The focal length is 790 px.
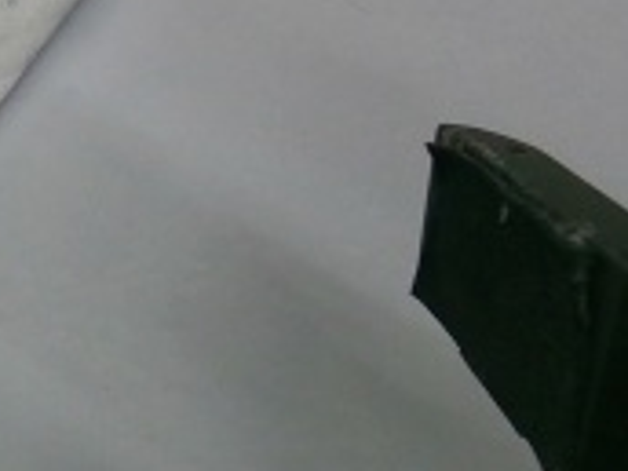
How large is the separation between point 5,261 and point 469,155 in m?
0.08

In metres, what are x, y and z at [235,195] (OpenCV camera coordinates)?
(-0.015, -0.007, 0.145)

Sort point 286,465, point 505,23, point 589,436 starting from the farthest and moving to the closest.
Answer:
point 505,23 > point 286,465 > point 589,436

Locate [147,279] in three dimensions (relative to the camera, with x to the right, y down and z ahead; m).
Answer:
(-0.029, 0.008, 0.138)

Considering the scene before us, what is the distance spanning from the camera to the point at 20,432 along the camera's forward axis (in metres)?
0.13

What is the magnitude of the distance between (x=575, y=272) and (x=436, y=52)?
0.294ft

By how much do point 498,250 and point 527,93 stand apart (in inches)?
3.07

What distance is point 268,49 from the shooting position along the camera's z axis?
15.7cm

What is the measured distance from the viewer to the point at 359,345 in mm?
138

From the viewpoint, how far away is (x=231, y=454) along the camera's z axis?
0.13 meters

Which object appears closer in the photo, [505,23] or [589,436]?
[589,436]

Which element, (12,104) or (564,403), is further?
(12,104)

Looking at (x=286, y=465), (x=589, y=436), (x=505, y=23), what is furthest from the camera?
(x=505, y=23)

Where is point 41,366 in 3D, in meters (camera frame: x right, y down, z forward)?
(-0.046, 0.022, 0.130)

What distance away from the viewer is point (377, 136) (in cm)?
15.2

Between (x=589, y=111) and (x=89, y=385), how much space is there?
0.10 meters

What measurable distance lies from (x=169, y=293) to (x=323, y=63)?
5.5cm

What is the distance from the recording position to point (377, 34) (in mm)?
160

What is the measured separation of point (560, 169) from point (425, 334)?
53 mm

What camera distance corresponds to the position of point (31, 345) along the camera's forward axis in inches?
5.16

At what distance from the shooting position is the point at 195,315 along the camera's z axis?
13.7cm

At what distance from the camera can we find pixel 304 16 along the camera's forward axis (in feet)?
0.53

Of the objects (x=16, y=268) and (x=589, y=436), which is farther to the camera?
(x=16, y=268)
